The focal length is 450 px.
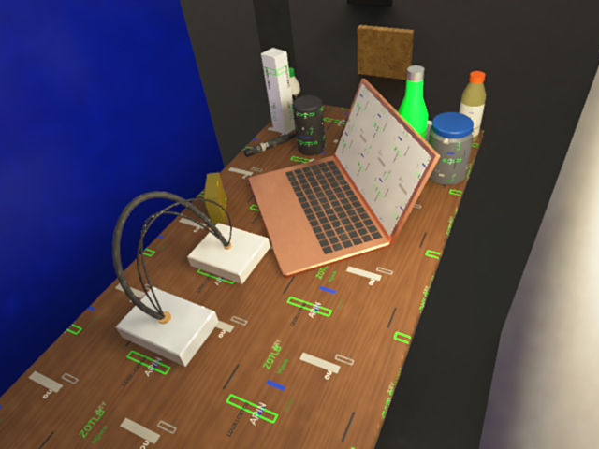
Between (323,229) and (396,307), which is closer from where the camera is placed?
(396,307)

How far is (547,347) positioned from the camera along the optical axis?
25.28 inches

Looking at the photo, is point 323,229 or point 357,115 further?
point 357,115

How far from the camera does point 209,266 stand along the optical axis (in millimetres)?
788

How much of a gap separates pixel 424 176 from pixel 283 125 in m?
0.48

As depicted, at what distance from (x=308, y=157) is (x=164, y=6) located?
569mm

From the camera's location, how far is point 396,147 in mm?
788

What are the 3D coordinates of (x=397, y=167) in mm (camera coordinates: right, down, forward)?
(173, -100, 783)

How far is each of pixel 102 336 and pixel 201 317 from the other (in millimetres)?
171

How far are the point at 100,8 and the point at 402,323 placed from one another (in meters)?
0.93

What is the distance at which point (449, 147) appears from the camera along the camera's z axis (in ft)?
2.77

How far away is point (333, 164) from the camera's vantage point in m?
0.98

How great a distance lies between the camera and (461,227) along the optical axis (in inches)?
74.06

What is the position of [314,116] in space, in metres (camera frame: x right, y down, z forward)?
(0.034, -0.234, 0.967)

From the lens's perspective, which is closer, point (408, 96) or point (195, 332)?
point (195, 332)

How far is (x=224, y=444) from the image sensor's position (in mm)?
584

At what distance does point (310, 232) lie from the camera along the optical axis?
0.84 m
